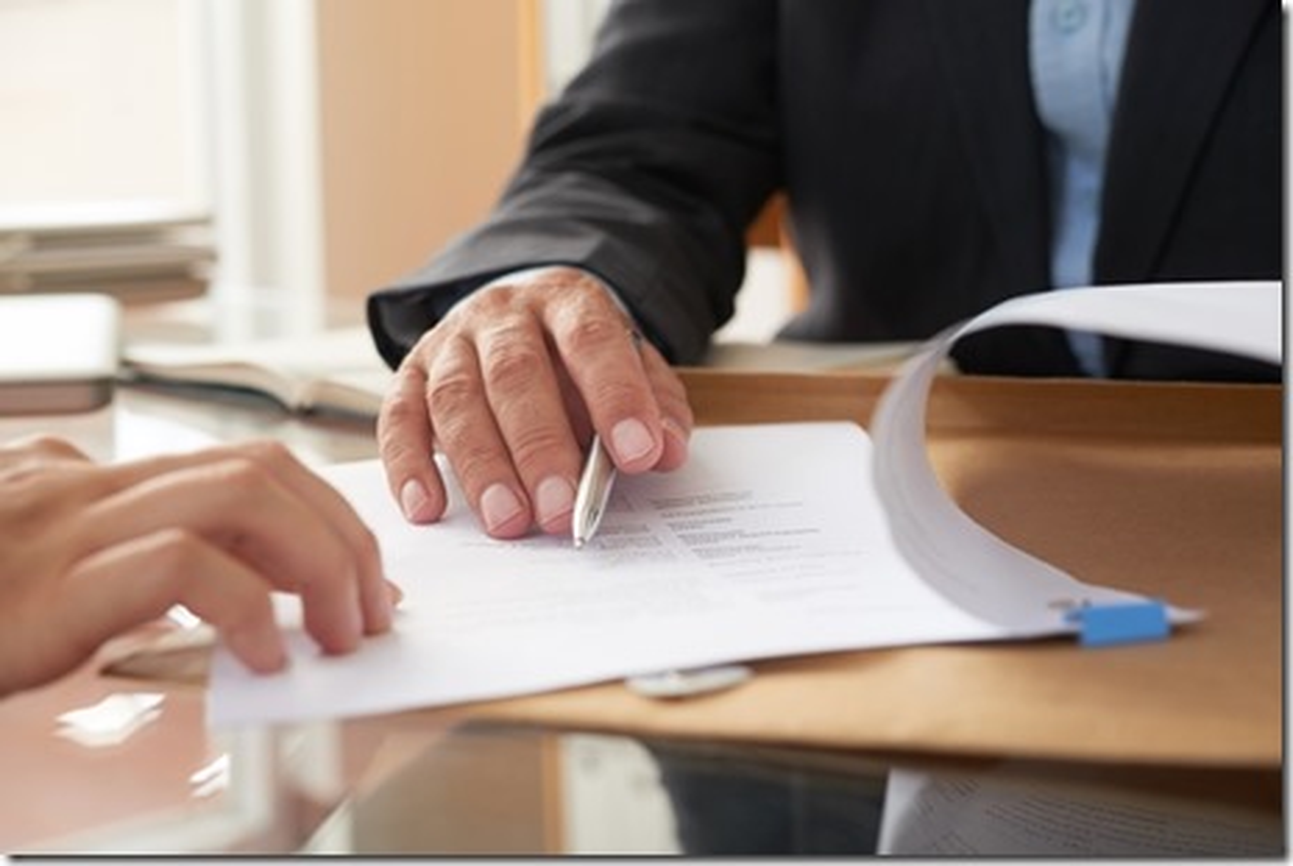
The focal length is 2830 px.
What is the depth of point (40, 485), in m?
0.912
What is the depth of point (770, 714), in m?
0.810
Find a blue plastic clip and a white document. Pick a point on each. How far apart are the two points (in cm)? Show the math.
Blue plastic clip: pixel (1121, 622), depth ≈ 86.4 cm
White document: pixel (728, 552), depth ≈ 96.2 cm
Offset in the image plane ≈ 11.8 cm
Depth offset = 96.2 - 86.4 = 9.8 cm
Straight-line distance = √(offset in the image plane² + depth offset²) = √(11.8² + 9.8²) = 15.3 cm
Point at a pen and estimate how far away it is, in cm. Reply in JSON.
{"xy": [592, 491], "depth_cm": 100.3}
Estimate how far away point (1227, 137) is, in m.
1.423
